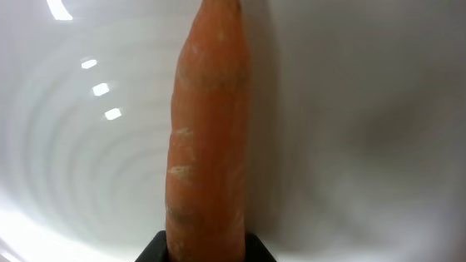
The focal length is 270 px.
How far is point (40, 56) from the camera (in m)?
0.07
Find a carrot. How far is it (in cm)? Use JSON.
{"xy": [205, 180], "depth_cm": 6.7}
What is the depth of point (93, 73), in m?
0.07
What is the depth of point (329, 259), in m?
0.09
